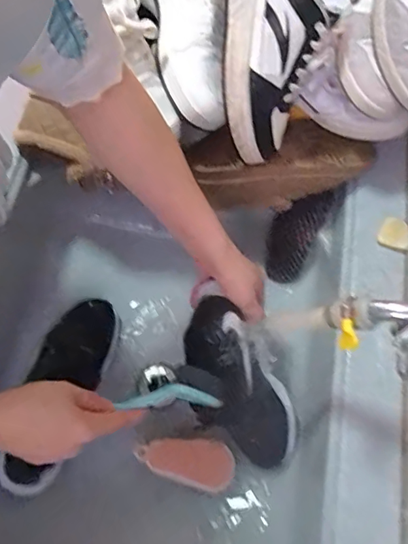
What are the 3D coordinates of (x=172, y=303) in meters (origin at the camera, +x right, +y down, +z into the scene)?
(-0.049, 0.050, 0.817)

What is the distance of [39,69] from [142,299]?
1.600ft

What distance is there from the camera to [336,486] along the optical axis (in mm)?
551

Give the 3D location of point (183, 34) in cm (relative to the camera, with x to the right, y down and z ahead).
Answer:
(-2.5, -29.1, 59.9)

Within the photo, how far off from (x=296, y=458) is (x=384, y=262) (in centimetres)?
28.3

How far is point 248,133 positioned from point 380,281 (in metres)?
0.248

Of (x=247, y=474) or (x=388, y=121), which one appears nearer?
(x=388, y=121)

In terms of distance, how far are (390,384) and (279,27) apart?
41.6 centimetres

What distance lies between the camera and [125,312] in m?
0.806

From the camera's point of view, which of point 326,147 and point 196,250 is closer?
point 196,250

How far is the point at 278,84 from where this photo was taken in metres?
0.562

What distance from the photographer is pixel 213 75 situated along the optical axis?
575mm

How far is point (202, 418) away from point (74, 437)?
0.196 metres

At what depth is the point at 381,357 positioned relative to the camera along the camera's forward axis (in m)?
0.583

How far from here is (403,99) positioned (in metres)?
0.549

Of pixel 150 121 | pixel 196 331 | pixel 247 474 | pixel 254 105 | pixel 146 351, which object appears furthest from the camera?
pixel 146 351

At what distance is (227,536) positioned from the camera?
2.156 ft

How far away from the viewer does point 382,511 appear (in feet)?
1.749

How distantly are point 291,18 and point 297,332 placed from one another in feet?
1.388

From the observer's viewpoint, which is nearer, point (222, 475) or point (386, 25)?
point (386, 25)

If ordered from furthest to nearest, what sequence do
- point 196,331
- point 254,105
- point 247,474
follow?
point 247,474 > point 196,331 > point 254,105

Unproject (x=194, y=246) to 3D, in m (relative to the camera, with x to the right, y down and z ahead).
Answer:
(-0.010, -0.030, 0.566)

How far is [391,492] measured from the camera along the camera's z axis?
0.538m
